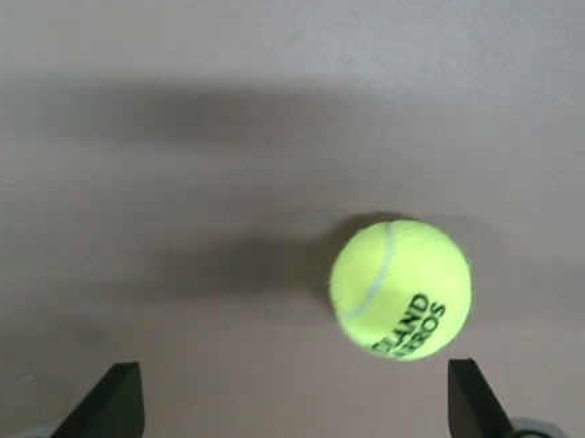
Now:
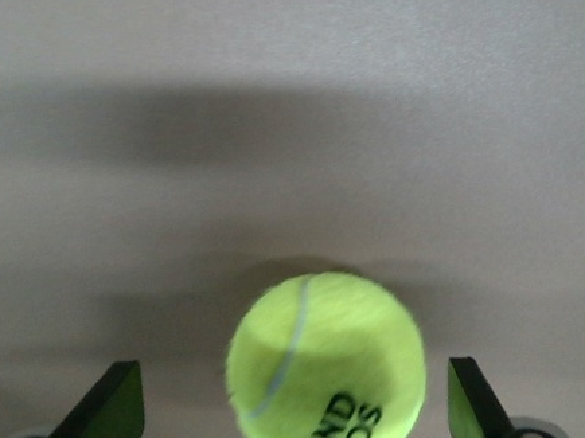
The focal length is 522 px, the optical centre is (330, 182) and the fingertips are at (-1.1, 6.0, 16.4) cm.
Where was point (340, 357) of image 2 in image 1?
[417, 273]
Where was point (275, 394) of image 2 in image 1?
[372, 297]
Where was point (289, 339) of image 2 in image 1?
[382, 261]
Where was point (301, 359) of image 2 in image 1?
[391, 274]
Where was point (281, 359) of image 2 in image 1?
[377, 274]
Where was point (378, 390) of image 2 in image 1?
[443, 295]
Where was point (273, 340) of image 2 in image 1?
[370, 262]
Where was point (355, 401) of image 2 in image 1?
[428, 299]
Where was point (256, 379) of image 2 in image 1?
[358, 289]
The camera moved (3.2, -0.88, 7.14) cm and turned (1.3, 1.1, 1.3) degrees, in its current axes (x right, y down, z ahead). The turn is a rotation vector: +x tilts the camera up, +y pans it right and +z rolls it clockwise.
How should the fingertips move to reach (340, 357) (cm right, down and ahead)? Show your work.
Same point in image 1: (417, 273)
Lens distortion: small
Corrected for the turn = (417, 273) rotated by (-1.3, -1.1, -1.3) degrees = (409, 283)
Disparity in y = 283 - 357 = -74 px
Pixels from centre = 283 - 182 = 101 px
Depth = (focal length * move down - pixels from centre * move ahead) / disparity = (522 * (-0.88) - 101 * 7.14) / (-74) = (-459.36 - 721.14) / (-74) = -1180.5 / (-74) = 16.0 cm
Right of the camera = (x - centre x) * depth / focal length = (340 - 330) * 16.0 / 522 = 0.3 cm
Down from the camera = (y - centre y) * depth / focal length = (357 - 182) * 16.0 / 522 = 5.4 cm
Offset = (right, down, depth) - fingertips = (0.3, 5.4, 16.0) - (-1.1, 6.0, 16.4) = (1.4, -0.6, -0.4) cm
Is that point where the fingertips would close? yes
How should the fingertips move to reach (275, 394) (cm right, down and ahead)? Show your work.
Same point in image 1: (372, 297)
Lens distortion: small
Corrected for the turn = (372, 297) rotated by (-1.3, -1.1, -1.3) degrees = (365, 308)
Disparity in x = 365 - 275 = 90 px
Pixels from centre = 365 - 330 = 35 px
Depth = (focal length * move right - pixels from centre * move ahead) / disparity = (522 * 3.2 - 35 * 7.14) / 90 = (1670.4 - 249.9) / 90 = 1420.5 / 90 = 15.8 cm
Right of the camera = (x - centre x) * depth / focal length = (275 - 330) * 15.8 / 522 = -1.7 cm
Down from the camera = (y - centre y) * depth / focal length = (394 - 182) * 15.8 / 522 = 6.4 cm
Offset = (right, down, depth) - fingertips = (-1.7, 6.4, 15.8) - (-1.1, 6.0, 16.4) = (-0.6, 0.4, -0.6) cm
Is that point where the fingertips would close? yes
